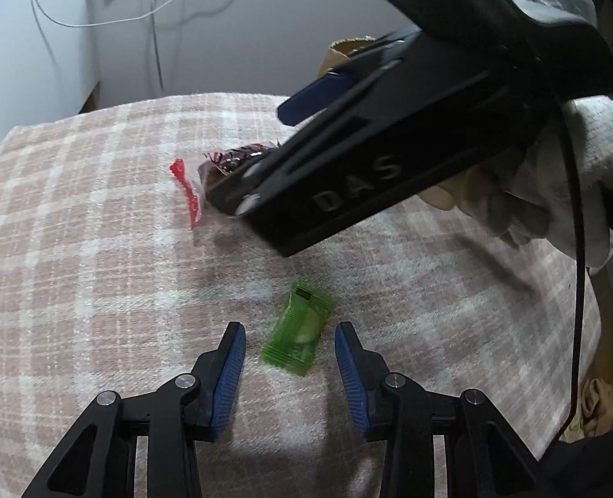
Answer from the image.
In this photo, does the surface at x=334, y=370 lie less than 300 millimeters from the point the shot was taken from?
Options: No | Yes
Yes
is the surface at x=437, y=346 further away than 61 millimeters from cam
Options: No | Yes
Yes
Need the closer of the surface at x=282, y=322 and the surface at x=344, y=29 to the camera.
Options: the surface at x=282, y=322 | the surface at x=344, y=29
the surface at x=282, y=322
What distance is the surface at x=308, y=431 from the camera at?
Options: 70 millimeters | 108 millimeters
108 millimeters
